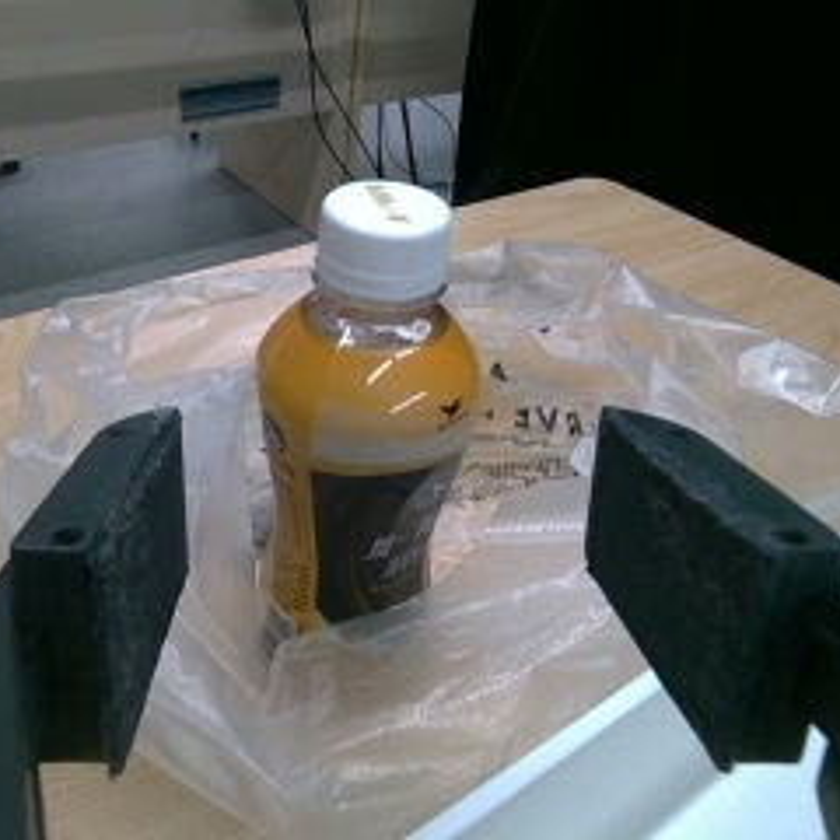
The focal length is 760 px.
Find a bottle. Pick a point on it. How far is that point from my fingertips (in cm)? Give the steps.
Where the fingertips would meet: pixel (373, 471), depth ≈ 11.4 cm
Bottle: pixel (365, 362), depth ≈ 17.3 cm
Forward = object depth − fingertip depth = 17.3 − 11.4 = 5.9 cm
Right of the fingertips ≈ 0.3 cm
Down from the fingertips ≈ -2.1 cm
Total distance = √(forward² + right² + down²) = √(5.9² + 0.3² + (-2.1)²) = 6.3 cm
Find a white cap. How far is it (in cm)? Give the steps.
Position in the image: (386, 218)
Edges: (320, 241), (449, 241)
Apparent span = 449 − 320 = 129 px
Physical span ≈ 2.8 cm
Distance = focal length × physical span / apparent span = 760 × 2.8 / 129 = 16.5 cm
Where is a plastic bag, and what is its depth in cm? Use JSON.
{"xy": [337, 743], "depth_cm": 15.6}
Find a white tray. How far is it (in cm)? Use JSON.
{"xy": [621, 778], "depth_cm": 19.1}
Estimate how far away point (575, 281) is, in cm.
32.1
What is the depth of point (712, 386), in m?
0.309
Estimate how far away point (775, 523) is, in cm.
7.3
